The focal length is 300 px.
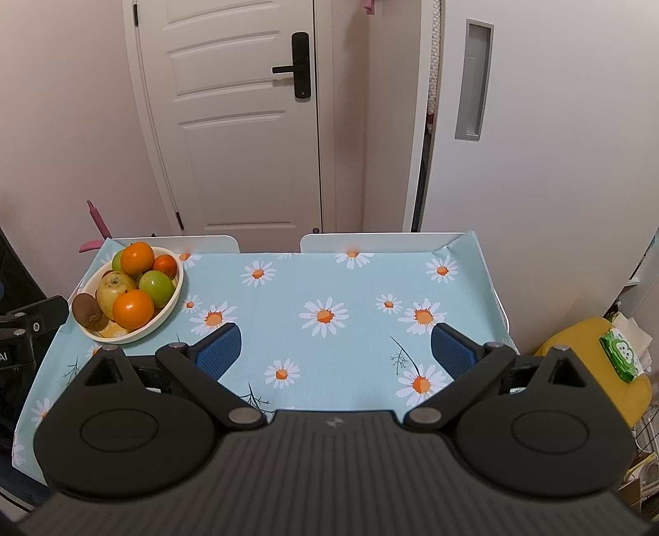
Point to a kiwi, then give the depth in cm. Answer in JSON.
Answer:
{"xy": [87, 310], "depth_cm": 32.8}

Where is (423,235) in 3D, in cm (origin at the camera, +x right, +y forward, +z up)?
(14.4, 48.0, 2.8)

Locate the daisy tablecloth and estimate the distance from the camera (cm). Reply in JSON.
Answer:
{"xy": [330, 289], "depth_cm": 44.3}

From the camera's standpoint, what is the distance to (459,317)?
0.394 m

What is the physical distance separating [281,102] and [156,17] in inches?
28.29

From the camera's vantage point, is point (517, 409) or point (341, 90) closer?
point (517, 409)

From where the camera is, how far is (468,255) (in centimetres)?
43.9

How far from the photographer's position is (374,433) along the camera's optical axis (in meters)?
0.052

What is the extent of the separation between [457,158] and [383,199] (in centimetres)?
32.9

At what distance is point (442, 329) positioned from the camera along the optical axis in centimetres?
12.0

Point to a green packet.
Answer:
(622, 359)

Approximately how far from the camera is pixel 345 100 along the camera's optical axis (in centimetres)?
113.7

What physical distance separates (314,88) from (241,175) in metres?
0.526

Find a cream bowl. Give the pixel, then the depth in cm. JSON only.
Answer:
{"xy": [175, 293], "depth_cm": 38.6}

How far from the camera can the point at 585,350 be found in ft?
2.128

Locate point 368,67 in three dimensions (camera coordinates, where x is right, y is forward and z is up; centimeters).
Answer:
(12.6, 94.7, 66.0)

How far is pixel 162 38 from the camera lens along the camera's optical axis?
0.906 meters

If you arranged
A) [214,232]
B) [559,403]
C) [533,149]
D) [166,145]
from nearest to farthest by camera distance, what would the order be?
[559,403] < [533,149] < [166,145] < [214,232]

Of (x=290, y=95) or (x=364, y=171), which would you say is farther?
(x=364, y=171)

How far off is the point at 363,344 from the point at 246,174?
1.174m

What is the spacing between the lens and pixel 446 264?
0.472 metres
